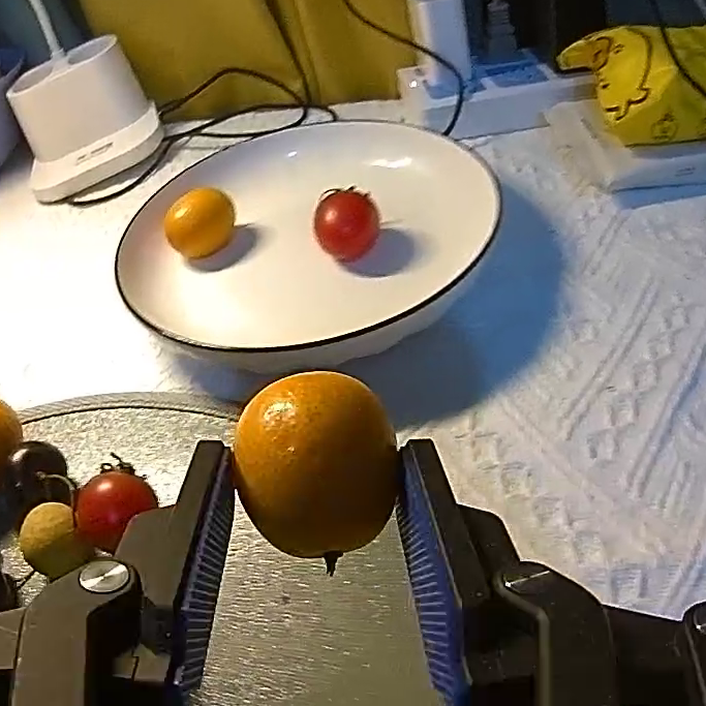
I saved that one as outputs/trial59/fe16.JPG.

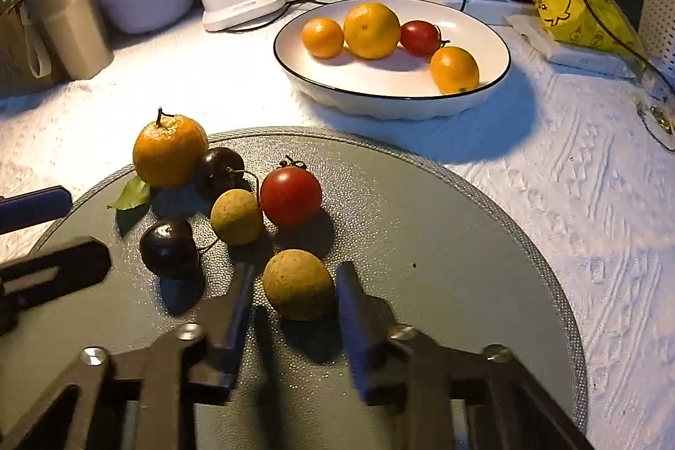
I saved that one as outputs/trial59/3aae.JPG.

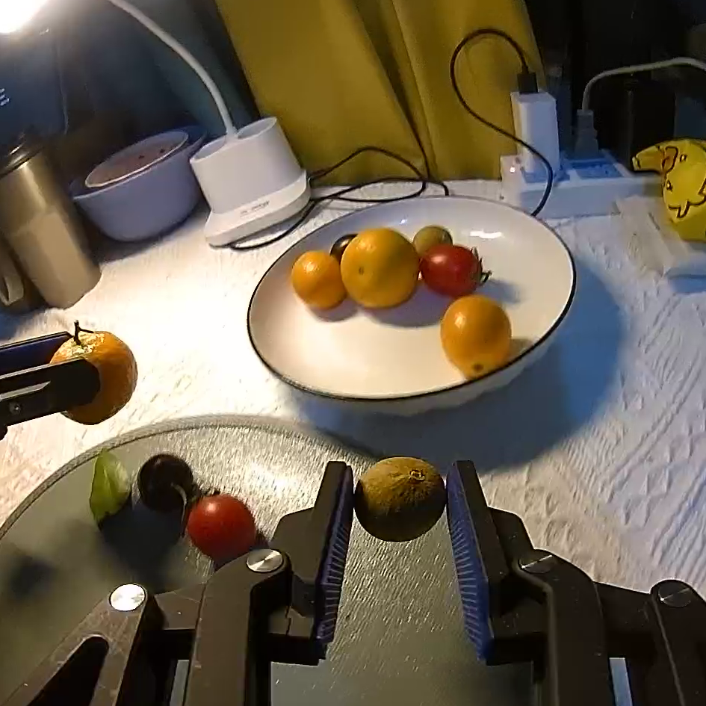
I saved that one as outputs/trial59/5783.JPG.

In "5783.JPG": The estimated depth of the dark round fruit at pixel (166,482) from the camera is 0.179 m.
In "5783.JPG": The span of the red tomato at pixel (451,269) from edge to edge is 0.036 m.
